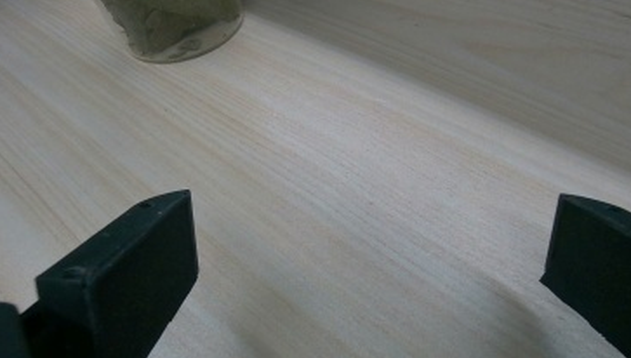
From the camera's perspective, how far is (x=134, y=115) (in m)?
0.169

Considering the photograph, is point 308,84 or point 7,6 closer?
point 308,84

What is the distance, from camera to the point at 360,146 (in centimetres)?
14.2

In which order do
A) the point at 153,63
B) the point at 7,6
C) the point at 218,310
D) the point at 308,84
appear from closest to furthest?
the point at 218,310
the point at 308,84
the point at 153,63
the point at 7,6

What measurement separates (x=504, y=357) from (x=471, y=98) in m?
0.097

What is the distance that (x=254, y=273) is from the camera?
118 millimetres

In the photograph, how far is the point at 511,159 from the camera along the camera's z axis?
130mm

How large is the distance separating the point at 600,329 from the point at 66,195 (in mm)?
170

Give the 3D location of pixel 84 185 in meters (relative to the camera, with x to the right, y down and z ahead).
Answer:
(-0.088, 0.002, 0.149)

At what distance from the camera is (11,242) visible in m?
0.138

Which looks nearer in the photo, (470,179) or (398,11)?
(470,179)

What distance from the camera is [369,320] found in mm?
106

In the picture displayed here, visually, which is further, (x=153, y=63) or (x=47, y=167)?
(x=153, y=63)

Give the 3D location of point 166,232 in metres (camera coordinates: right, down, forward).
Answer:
(-0.028, 0.010, 0.073)

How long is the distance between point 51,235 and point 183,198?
0.090m

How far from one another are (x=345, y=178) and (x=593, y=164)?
86 millimetres

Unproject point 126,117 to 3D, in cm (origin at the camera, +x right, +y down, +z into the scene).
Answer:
(-8.2, -2.7, 16.9)

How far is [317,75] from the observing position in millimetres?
169

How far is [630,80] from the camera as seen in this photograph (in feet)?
0.473

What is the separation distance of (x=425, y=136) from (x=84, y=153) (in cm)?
13.7

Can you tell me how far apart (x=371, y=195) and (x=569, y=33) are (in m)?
0.126

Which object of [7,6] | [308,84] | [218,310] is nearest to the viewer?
[218,310]

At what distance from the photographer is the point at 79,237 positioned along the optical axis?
0.444ft
